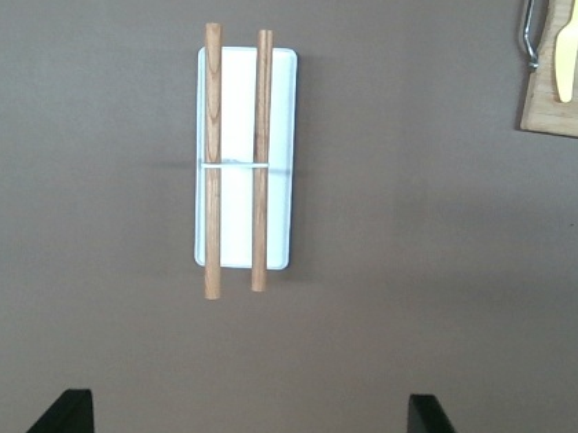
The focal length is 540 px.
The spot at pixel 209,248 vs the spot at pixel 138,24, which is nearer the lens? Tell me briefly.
The spot at pixel 209,248, I think.

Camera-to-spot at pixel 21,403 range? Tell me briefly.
Close to 63.6 cm.

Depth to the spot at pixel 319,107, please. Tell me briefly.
It's about 58.1 cm away.

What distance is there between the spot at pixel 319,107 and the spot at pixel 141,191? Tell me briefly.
That's roughly 22.0 cm.

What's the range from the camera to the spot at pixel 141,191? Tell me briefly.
I'd estimate 59.9 cm.

